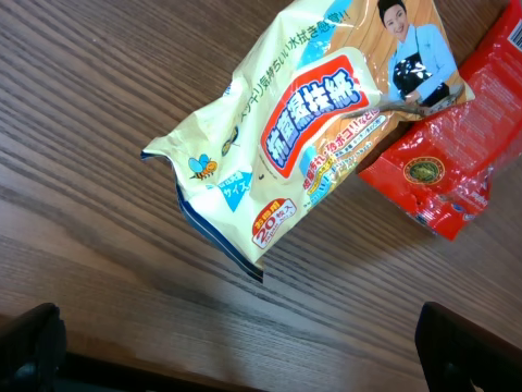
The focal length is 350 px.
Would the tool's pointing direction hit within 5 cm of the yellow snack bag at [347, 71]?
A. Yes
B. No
B
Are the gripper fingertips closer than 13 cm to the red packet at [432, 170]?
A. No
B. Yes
A
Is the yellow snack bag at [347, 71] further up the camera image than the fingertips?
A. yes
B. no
A
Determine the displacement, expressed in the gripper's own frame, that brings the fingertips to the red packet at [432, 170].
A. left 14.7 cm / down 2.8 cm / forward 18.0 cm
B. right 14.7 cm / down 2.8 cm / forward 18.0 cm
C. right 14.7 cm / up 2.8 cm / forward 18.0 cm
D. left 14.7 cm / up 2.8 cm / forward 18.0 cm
B
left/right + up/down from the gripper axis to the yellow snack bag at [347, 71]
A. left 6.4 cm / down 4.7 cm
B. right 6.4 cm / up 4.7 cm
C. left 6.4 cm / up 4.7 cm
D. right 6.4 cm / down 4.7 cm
B
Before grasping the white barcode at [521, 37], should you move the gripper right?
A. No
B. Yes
B
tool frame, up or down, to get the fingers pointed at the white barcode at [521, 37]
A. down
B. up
B
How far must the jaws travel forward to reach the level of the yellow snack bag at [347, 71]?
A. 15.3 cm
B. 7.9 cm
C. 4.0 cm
A
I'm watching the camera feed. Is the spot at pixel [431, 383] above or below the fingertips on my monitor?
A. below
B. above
A
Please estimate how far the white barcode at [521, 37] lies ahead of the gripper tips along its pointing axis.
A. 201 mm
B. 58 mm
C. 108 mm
A
